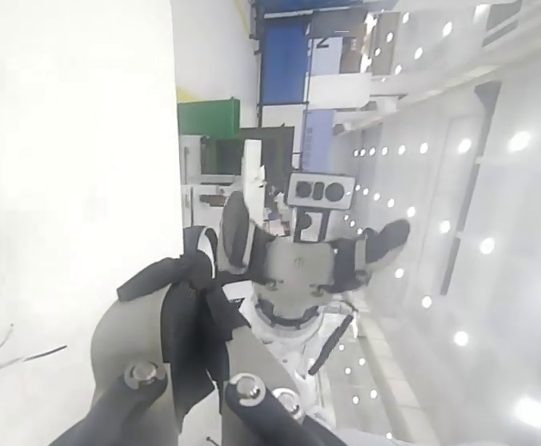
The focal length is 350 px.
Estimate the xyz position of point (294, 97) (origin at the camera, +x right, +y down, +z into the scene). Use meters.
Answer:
(0.264, -1.778, 6.052)

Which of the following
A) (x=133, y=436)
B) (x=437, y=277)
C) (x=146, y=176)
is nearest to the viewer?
(x=133, y=436)

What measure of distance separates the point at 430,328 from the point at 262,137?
14.822ft

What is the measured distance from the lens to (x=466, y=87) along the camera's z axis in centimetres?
613.0

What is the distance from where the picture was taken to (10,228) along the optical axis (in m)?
0.26

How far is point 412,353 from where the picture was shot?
19.297 ft

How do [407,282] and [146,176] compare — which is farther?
[407,282]

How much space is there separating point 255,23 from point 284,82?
2.828ft

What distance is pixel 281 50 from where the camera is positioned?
5.92m

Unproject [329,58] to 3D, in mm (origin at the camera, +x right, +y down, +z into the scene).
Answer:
(750, -2296, 6177)

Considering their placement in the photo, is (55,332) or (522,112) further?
(522,112)

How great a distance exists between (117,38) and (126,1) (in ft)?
0.20

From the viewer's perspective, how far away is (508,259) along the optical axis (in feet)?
16.12

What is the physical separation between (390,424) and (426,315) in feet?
5.91

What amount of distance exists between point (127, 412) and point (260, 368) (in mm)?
39

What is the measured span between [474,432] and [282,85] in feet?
18.10

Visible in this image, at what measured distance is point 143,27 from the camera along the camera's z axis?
0.55 meters

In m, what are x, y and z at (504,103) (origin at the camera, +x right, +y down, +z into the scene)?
(2.774, -1.333, 5.456)

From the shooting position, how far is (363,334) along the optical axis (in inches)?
248.03

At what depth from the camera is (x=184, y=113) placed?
2451 millimetres

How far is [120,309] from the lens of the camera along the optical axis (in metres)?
0.10

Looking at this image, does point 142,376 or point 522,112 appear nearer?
point 142,376

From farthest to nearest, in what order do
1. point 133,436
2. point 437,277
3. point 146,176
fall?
point 437,277 → point 146,176 → point 133,436
